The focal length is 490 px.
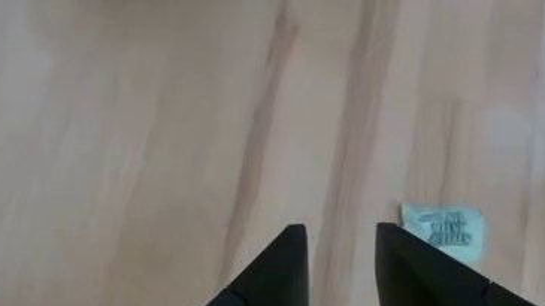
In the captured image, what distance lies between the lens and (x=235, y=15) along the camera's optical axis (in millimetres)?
251

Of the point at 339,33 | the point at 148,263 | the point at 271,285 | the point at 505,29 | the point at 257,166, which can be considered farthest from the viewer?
the point at 505,29

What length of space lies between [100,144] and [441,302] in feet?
0.602

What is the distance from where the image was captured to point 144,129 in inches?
8.93

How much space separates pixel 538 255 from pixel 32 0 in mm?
316

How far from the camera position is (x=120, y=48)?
22.8 centimetres

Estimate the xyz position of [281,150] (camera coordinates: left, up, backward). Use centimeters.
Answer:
(-0.5, 0.2, -24.8)

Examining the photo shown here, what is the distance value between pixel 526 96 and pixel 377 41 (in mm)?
117

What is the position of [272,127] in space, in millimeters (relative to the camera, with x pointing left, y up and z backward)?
(0, 13, -249)

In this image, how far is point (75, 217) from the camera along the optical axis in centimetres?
21.2

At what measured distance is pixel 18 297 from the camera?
0.657ft

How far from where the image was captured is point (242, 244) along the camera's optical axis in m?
0.235

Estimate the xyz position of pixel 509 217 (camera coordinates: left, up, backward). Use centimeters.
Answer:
(-14.8, -4.0, -29.4)

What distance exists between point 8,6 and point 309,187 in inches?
6.36

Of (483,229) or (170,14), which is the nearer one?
(170,14)

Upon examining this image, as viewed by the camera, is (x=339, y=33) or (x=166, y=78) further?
(x=339, y=33)

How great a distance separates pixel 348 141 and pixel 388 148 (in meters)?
0.026

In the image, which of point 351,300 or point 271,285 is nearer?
point 271,285

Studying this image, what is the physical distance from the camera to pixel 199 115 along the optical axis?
0.237 metres

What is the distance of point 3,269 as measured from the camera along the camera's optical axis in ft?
0.656

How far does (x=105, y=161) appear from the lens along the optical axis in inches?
8.63

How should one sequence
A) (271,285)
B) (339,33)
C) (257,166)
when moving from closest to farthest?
(271,285) → (257,166) → (339,33)

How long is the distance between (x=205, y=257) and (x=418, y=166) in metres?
0.132
